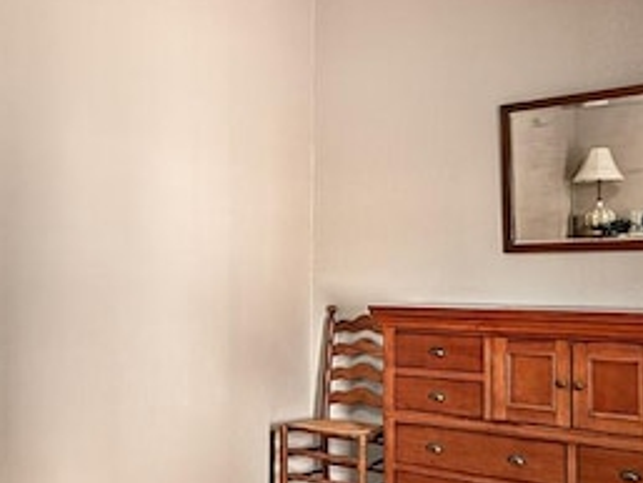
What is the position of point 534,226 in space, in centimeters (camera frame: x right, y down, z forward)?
(94, -6, 420)

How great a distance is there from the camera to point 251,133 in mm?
4340

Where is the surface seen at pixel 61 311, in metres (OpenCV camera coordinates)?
(-0.99, 0.27, 3.22)

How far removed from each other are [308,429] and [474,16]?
2124mm

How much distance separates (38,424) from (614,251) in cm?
254

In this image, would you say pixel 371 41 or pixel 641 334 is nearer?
pixel 641 334

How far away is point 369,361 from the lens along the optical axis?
14.9 feet

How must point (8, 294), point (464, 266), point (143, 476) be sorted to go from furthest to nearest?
point (464, 266) → point (143, 476) → point (8, 294)

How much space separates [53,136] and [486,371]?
1.99m

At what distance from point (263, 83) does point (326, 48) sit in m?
0.53

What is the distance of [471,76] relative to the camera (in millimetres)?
4416

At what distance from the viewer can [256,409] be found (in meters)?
4.33

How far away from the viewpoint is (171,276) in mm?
3780

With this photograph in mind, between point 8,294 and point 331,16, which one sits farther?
point 331,16

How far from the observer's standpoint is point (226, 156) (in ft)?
13.6

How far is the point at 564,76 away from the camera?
13.7ft

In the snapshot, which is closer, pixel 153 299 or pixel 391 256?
pixel 153 299

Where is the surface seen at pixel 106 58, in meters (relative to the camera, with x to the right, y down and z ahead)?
(-0.87, -0.73, 3.47)

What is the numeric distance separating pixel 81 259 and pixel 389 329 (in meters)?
1.43

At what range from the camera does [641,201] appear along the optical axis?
3.96m

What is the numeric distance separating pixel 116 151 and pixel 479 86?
183 centimetres

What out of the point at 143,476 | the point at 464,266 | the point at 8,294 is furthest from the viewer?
the point at 464,266

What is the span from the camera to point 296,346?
183 inches
